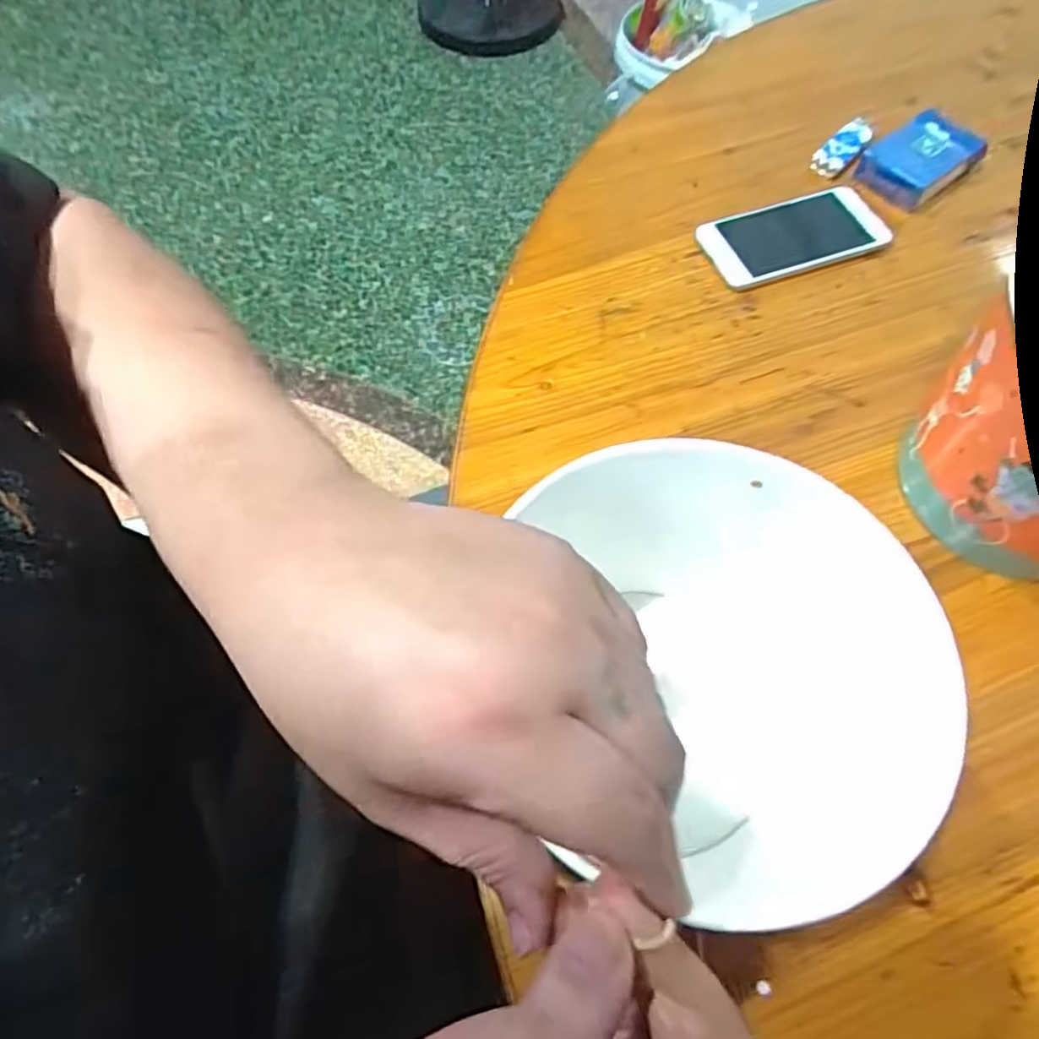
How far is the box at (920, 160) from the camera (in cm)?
51.6
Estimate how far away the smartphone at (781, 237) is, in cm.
49.3
